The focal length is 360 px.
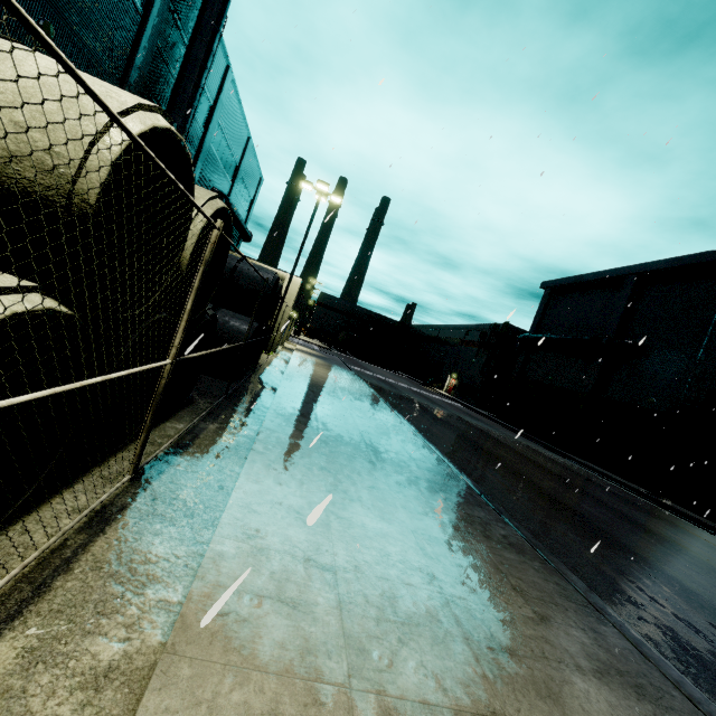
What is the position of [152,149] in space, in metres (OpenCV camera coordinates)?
(-2.12, -2.16, 3.70)

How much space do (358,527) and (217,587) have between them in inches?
83.6

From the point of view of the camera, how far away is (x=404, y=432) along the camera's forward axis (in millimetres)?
11984

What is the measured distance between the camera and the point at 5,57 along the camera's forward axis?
2.54 metres

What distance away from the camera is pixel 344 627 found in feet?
9.63

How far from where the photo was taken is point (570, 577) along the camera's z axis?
539cm

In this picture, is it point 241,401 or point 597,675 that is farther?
point 241,401

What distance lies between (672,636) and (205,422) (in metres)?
8.31

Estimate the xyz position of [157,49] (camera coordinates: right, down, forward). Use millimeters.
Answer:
(-8199, -12584, 14617)

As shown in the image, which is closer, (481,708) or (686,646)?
(481,708)

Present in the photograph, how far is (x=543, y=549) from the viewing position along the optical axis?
6109 millimetres

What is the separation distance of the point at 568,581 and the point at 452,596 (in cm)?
261

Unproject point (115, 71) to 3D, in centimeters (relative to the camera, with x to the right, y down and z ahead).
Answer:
(-871, -1031, 1287)

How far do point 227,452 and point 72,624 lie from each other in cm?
348

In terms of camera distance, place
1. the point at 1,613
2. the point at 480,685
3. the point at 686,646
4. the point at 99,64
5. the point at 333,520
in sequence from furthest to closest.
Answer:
1. the point at 99,64
2. the point at 686,646
3. the point at 333,520
4. the point at 480,685
5. the point at 1,613

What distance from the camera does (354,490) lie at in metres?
5.73

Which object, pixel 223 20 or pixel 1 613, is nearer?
pixel 1 613

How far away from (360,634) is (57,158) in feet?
13.7

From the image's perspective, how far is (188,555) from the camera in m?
3.35

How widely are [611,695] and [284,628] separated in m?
3.12

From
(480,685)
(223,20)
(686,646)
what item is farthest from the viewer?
(223,20)

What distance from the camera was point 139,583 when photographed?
2852 mm

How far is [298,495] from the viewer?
4.89 meters
